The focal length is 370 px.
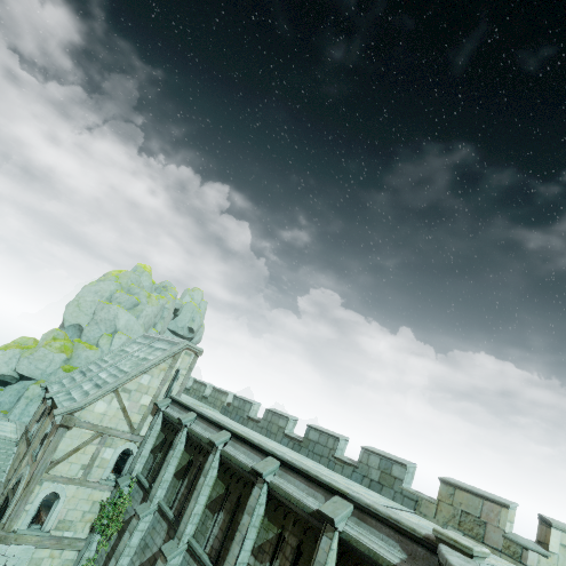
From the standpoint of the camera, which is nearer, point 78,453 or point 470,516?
point 470,516

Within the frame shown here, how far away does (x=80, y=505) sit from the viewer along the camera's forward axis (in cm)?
1983

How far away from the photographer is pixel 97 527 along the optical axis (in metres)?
19.3

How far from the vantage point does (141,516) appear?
1718cm

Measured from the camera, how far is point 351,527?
32.6ft

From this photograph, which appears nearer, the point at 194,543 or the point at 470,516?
the point at 470,516

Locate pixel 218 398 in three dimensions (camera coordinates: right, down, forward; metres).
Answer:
(-4.36, 8.11, 25.35)

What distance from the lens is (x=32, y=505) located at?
733 inches

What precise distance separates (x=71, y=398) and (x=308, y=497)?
54.1 feet

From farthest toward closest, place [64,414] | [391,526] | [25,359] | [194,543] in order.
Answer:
[25,359], [64,414], [194,543], [391,526]

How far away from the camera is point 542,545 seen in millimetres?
9928

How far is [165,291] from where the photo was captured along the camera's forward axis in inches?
1990

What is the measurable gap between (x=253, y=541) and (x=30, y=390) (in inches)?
1058

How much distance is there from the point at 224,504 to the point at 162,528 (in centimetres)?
438

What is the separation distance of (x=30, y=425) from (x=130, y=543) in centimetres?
1319

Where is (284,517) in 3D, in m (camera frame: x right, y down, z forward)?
(0.07, 7.89, 11.94)

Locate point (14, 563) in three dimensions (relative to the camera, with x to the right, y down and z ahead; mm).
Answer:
(-12790, 13476, 17746)

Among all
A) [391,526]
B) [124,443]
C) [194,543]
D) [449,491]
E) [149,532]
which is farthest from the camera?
[124,443]

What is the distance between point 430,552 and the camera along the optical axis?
826 centimetres

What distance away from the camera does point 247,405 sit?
22.5 m

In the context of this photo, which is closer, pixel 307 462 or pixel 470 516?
pixel 470 516

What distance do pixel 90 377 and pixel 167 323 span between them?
914 inches

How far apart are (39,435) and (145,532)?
31.7 feet
